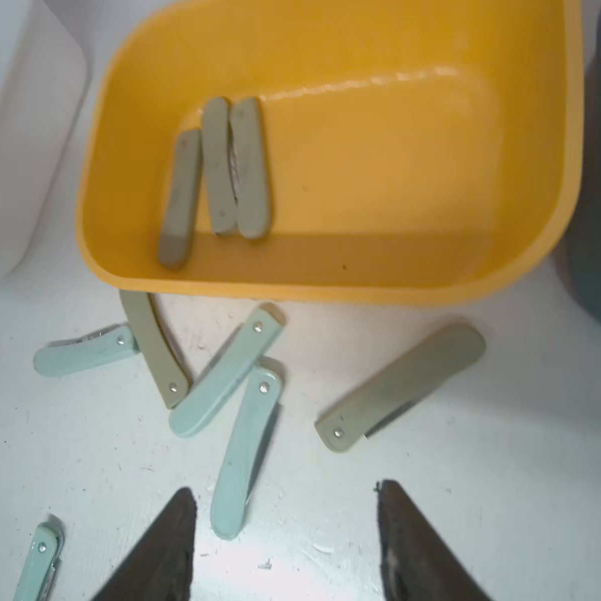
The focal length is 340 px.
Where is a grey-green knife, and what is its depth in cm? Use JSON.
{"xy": [401, 387], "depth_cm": 18.3}
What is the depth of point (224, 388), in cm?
21.0
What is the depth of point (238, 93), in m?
0.238
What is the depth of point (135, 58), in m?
0.220
